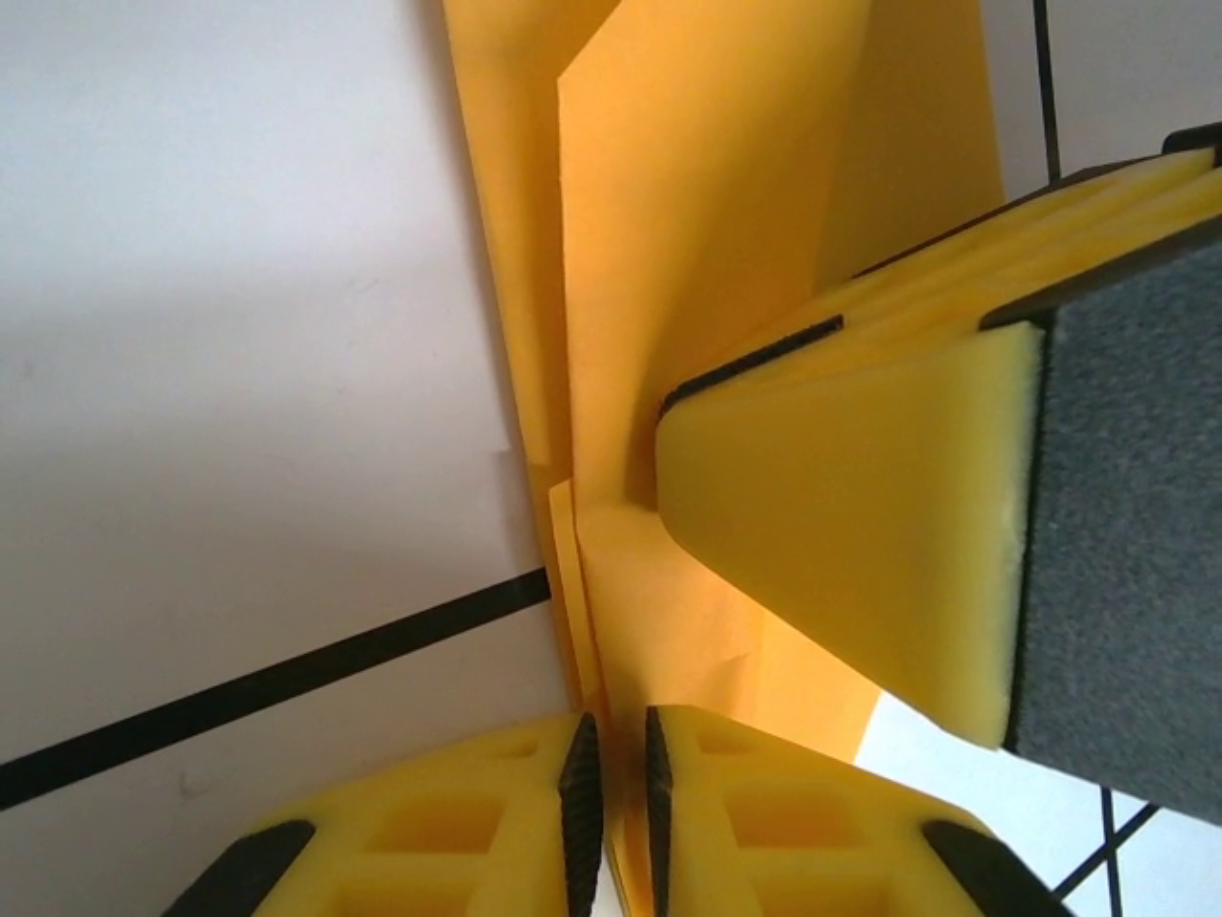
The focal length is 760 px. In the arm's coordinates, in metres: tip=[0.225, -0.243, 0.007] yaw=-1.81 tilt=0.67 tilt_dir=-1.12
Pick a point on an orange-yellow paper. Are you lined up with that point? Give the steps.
Orange-yellow paper: pixel (694, 163)
Where the gripper would land if lowered vertically: (618, 738)
Gap right in the picture ≈ 0.009 m
Gap up in the picture ≈ 0.071 m
Picture right, in the arm's axes = (cos(yaw), sin(yaw)) = (cos(-1.81), sin(-1.81)) = (-0.237, -0.972)
Picture up, in the arm's axes = (-sin(yaw), cos(yaw)) = (0.972, -0.237)
Move = gap right · picture right + gap up · picture up = 0.009 · (-0.237, -0.972) + 0.071 · (0.972, -0.237) = (0.067, -0.026) m
Goal = tip + move = (0.225, -0.243) + (0.067, -0.026) = (0.292, -0.269) m
Length of the move = √(0.067² + (-0.026)²) = 0.072 m
Lined up (within 0.02 m)? 0.072 ≥ 0.02, so no
